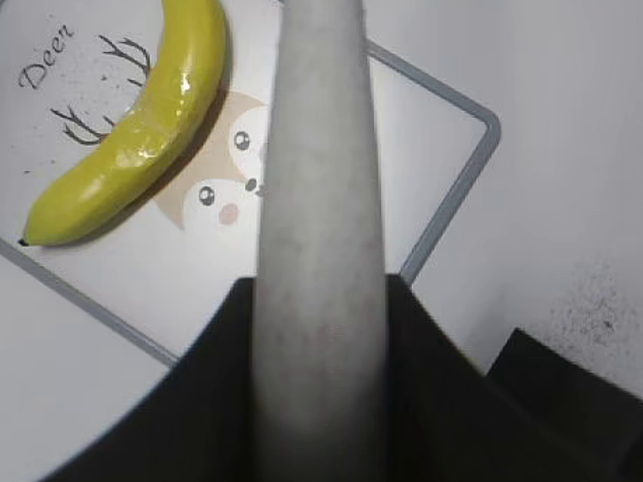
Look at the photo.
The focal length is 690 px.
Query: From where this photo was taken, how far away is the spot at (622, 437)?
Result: 10.6 inches
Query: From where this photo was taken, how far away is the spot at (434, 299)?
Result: 15.5 inches
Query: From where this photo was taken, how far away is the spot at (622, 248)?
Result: 15.0 inches
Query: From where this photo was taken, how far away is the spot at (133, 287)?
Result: 16.0 inches
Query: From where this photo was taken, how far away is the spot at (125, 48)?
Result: 16.0 inches
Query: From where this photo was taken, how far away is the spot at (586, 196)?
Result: 15.1 inches
